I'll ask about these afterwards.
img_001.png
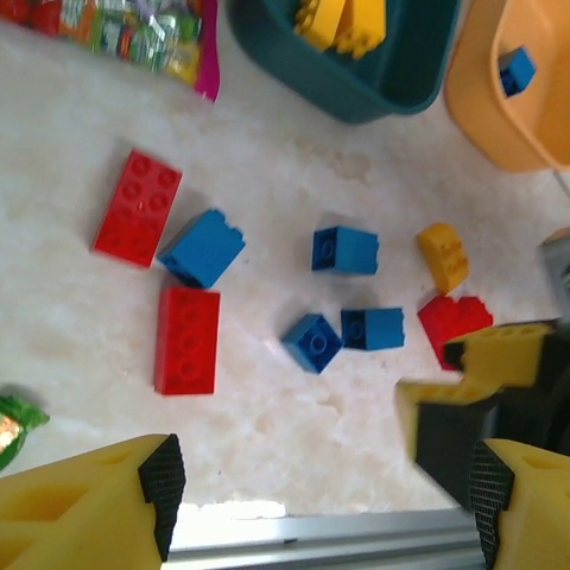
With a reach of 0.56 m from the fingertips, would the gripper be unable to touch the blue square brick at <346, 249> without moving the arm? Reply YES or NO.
NO
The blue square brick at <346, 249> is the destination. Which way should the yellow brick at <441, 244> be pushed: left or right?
Left
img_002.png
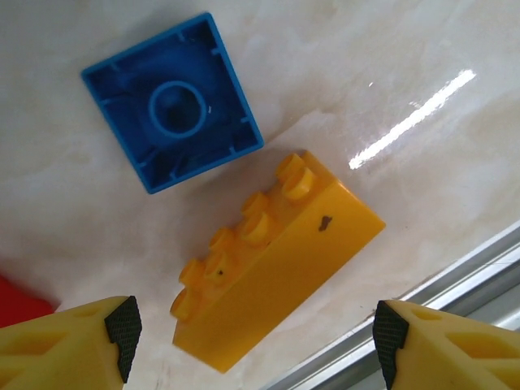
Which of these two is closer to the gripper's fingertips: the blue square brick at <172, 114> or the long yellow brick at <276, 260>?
The long yellow brick
